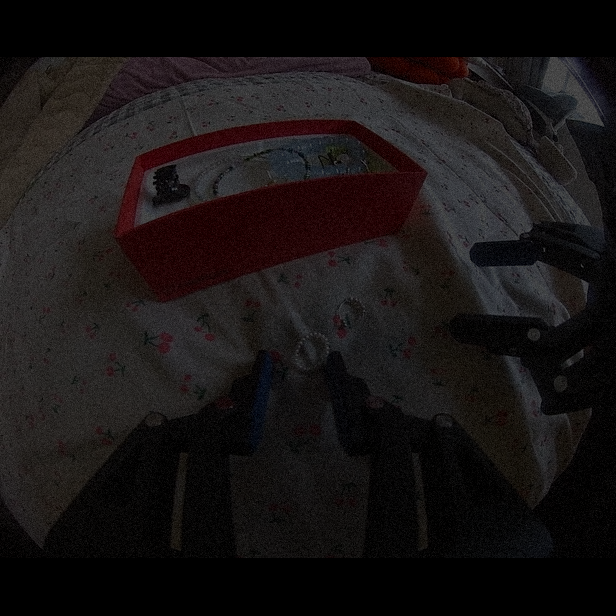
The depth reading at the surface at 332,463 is 9.2 centimeters.
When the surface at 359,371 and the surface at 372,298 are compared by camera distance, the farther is the surface at 372,298.
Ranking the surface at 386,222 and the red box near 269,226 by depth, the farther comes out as the surface at 386,222.
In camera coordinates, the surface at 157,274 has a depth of 10.7 centimeters.
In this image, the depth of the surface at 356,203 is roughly 12.3 centimeters.
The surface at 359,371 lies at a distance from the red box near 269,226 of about 8.8 centimeters.
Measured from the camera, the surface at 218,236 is 10.7 centimeters away.
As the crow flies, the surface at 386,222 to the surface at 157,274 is 14.8 centimeters.
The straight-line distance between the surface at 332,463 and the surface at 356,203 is 13.6 centimeters.
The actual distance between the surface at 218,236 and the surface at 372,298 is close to 9.3 centimeters.
